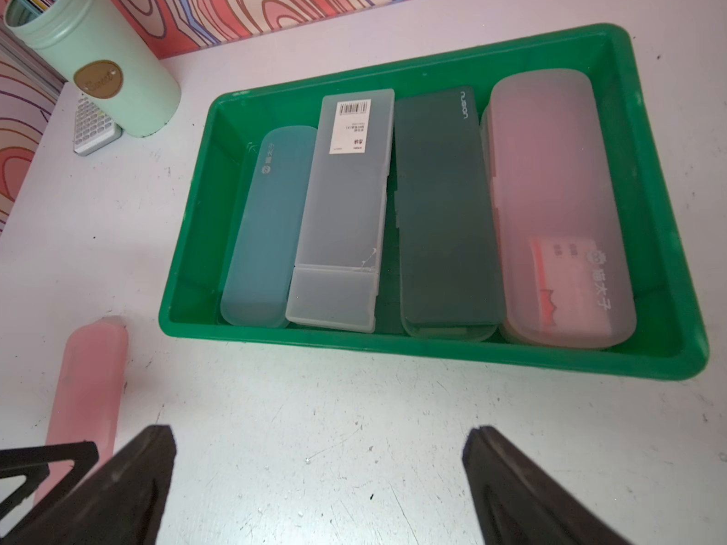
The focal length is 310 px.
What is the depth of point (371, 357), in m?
0.28
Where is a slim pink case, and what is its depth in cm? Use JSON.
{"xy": [562, 251], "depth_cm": 22.1}
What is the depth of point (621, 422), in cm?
22.1
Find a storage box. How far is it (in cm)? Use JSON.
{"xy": [666, 348], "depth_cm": 18.2}
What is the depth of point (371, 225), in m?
0.26
